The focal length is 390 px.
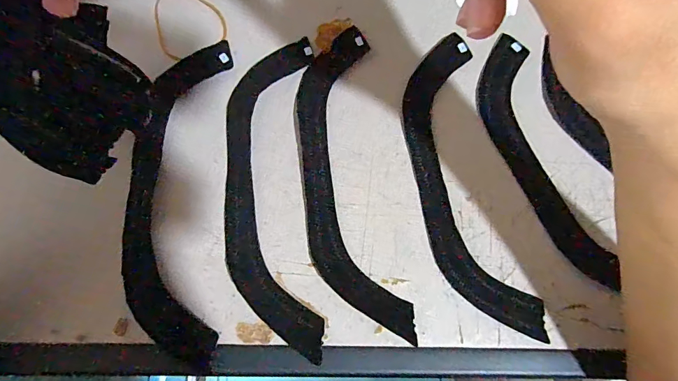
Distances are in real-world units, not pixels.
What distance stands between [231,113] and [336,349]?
0.590ft

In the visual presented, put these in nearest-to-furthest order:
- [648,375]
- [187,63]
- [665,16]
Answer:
[665,16] → [648,375] → [187,63]

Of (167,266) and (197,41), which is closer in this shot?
(167,266)

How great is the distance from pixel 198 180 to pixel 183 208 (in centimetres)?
2.1

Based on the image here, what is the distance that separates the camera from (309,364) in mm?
249

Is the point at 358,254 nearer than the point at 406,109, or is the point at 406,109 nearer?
the point at 358,254

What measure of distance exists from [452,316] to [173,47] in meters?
0.28

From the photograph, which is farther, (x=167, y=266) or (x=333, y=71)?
(x=333, y=71)

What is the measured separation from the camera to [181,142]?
27.4 cm

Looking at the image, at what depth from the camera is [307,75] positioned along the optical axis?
0.968 feet

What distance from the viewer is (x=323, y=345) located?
250mm

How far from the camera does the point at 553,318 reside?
269 mm

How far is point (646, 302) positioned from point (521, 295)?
0.260 feet

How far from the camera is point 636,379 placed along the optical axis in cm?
23.5

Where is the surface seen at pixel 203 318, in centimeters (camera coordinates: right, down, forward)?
(-8.6, 8.2, 25.1)

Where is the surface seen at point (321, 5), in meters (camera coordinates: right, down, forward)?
(-0.014, -0.147, 0.312)

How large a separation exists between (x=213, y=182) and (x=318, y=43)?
132mm

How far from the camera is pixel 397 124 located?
0.29 m

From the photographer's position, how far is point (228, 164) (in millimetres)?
277

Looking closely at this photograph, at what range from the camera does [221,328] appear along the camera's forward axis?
250 millimetres

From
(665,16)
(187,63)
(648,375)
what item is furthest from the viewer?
(187,63)

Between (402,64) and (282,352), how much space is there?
0.22 metres

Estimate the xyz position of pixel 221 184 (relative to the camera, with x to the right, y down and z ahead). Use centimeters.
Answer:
(-8.1, -0.4, 27.3)
